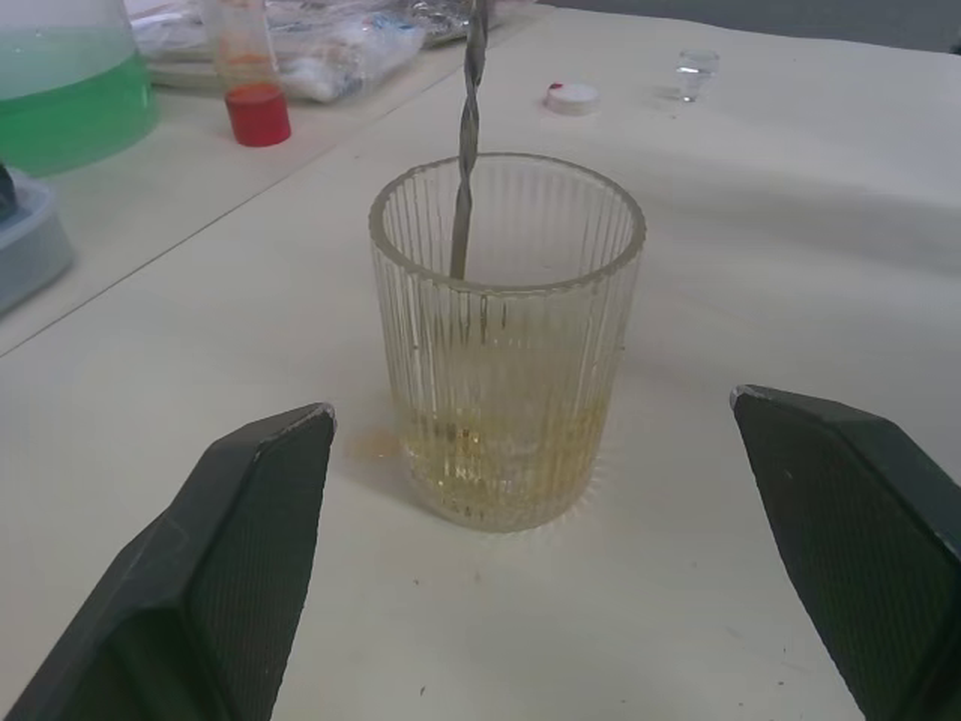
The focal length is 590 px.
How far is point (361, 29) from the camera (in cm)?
42.2
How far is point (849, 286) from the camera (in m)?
0.262
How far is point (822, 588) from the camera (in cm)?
7.7
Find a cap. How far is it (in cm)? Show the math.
Pixel: (256, 105)
Endpoints: (252, 85), (263, 145)
Apparent span = sqrt((263 - 252)**2 + (145 - 85)**2) = 61 px
Real span ~ 3.6 cm
Depth = focal length * real span / apparent span = 590 * 3.6 / 61 = 34.8 cm
